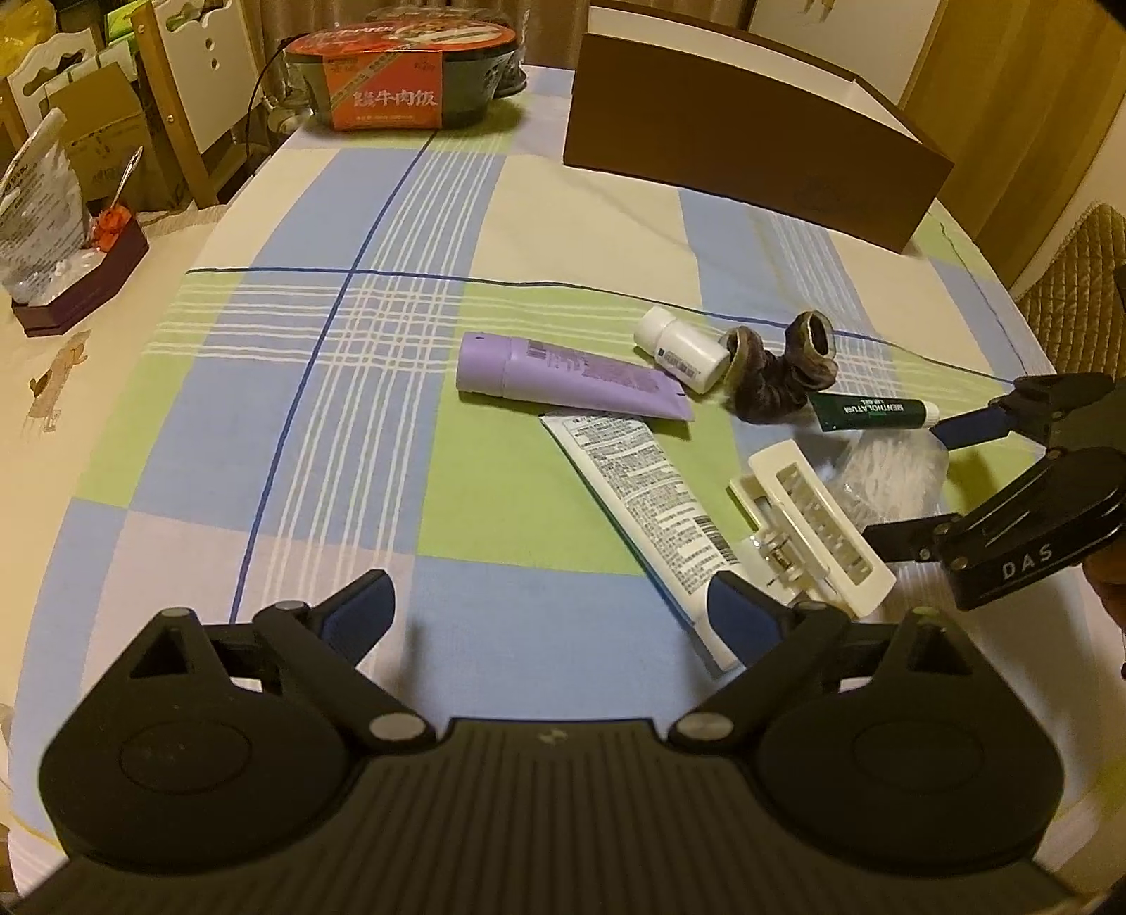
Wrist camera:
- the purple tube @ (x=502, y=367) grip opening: 2.6 cm
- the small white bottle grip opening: 2.8 cm
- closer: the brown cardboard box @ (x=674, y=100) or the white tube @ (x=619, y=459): the white tube
